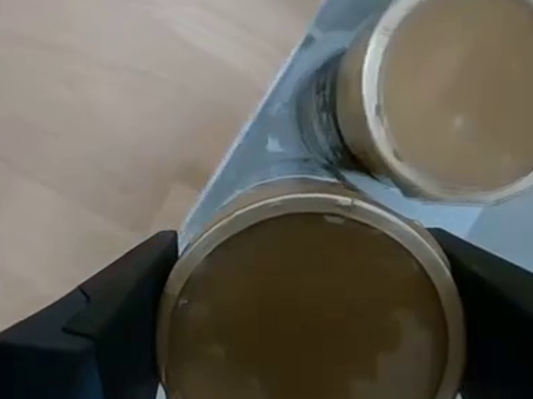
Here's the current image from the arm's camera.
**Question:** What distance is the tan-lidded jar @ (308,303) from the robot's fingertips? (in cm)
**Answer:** 3.3 cm.

